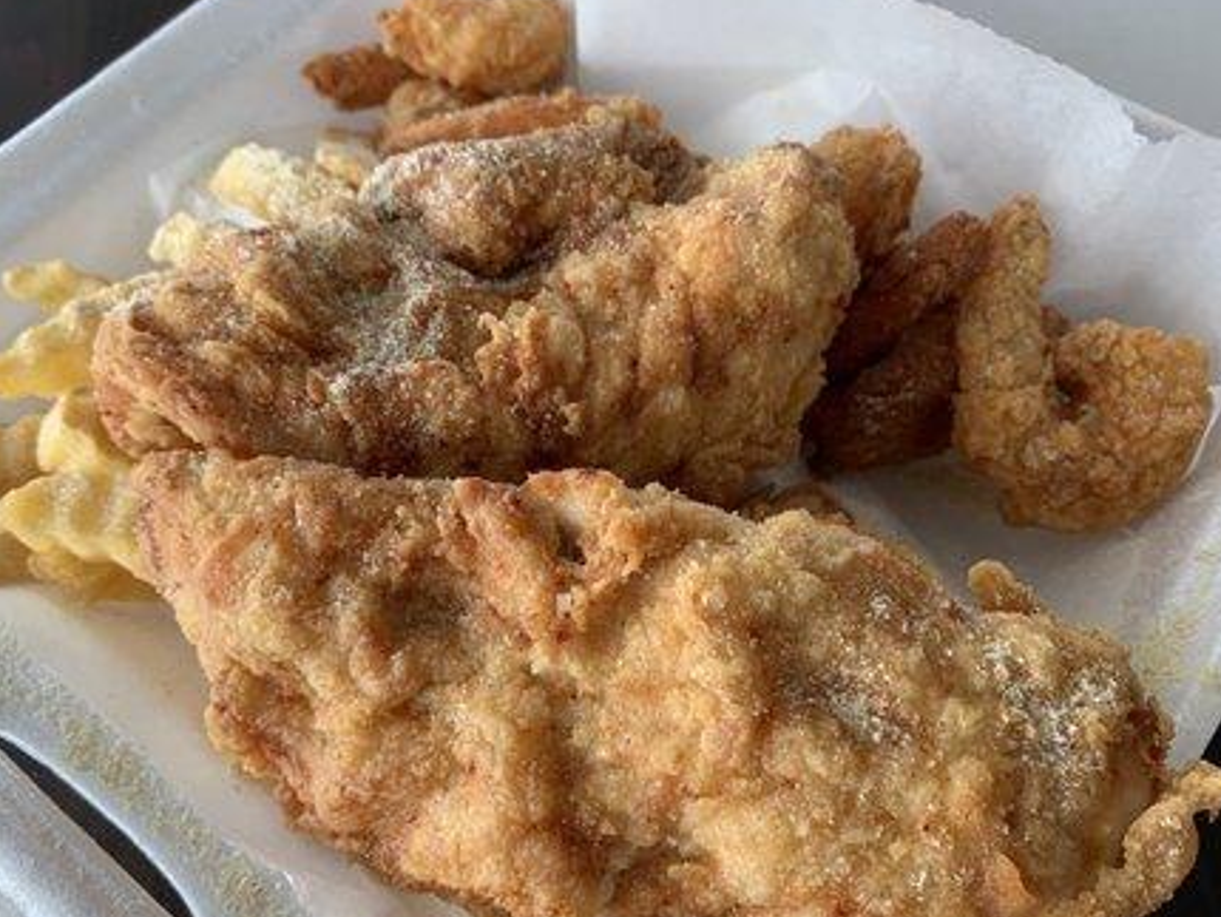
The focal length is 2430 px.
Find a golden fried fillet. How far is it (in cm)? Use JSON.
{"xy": [671, 716], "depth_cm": 34.3}
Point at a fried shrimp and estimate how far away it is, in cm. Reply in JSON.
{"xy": [1069, 396], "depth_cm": 44.7}
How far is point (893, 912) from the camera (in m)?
0.34
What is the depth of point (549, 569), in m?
0.35
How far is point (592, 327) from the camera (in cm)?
39.4
